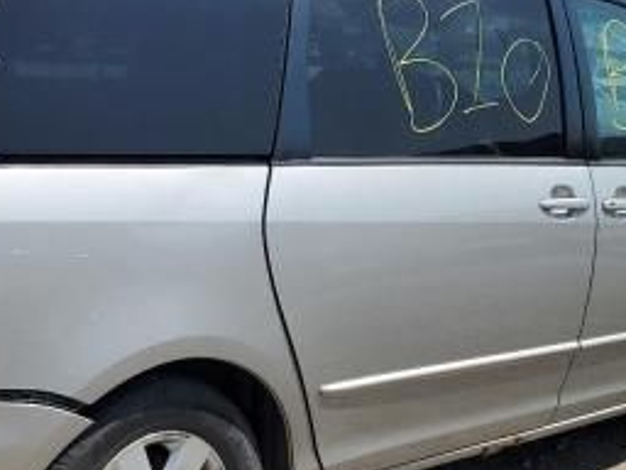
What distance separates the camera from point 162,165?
287cm

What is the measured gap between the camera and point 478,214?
3532 millimetres

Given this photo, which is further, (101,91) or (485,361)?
(485,361)

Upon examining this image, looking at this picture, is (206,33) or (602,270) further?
(602,270)

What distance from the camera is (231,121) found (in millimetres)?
3029

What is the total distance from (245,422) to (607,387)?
5.21 ft

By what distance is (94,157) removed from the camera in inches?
109

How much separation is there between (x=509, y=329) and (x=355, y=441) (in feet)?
2.01

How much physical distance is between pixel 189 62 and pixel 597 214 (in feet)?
4.98

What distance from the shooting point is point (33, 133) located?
106 inches

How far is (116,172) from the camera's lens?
279 cm

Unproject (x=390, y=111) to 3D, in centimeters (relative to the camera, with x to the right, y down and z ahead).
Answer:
(20, -33, 339)

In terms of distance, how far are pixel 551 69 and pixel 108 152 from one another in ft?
5.36

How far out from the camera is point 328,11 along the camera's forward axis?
330 centimetres

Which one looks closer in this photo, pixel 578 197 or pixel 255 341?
pixel 255 341

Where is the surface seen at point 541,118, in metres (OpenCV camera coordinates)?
(0.68, -0.34, 3.83)

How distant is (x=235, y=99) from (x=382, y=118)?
49 centimetres

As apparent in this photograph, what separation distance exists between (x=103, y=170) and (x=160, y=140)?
18 centimetres

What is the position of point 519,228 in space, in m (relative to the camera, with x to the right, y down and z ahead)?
(0.58, -0.02, 3.65)

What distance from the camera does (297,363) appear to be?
3.14 meters

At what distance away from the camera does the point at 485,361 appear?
3682 mm
